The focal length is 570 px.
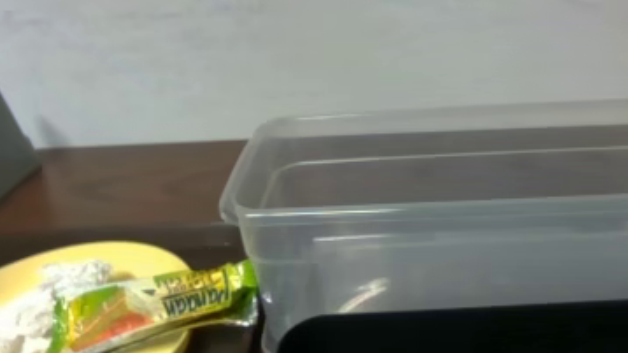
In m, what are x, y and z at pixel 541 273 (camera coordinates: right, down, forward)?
(0.123, 0.052, 0.293)

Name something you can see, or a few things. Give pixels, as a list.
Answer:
- clear tub (520, 215)

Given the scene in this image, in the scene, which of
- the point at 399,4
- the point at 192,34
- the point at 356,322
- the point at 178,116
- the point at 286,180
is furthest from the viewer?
the point at 178,116

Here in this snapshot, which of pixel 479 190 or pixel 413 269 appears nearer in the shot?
pixel 413 269

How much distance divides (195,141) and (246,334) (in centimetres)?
34.6

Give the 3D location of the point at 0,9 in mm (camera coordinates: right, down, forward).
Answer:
(-317, -169, 626)

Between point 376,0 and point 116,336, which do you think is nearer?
point 116,336

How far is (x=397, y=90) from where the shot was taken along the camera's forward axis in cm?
59.5

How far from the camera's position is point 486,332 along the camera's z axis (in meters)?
0.290

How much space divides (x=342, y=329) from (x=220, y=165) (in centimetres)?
32.7

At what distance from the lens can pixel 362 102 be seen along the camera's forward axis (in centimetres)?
60.8

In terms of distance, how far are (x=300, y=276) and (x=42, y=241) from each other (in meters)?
0.280

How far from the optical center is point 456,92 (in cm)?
58.5

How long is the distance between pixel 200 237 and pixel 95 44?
28.4 cm

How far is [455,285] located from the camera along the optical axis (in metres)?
0.300

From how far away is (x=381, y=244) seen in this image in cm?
29.1

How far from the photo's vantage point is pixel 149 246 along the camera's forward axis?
0.430 metres

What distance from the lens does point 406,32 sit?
1.862 ft
